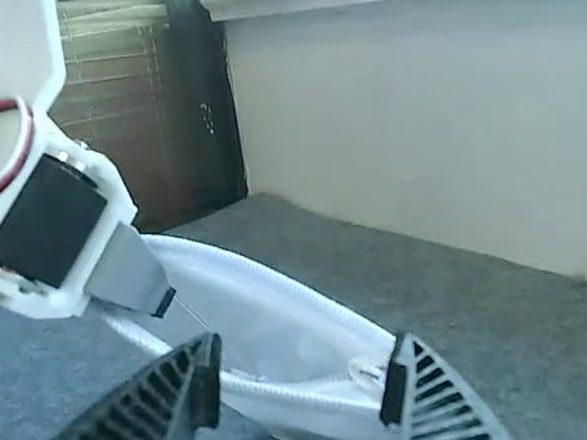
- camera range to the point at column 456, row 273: 0.54m
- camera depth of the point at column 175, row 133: 0.77m
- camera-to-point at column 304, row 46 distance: 0.66m
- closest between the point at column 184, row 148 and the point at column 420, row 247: the point at column 420, row 247
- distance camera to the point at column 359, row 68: 0.61m
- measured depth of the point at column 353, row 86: 0.62m
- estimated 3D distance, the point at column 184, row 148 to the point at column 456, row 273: 0.41m
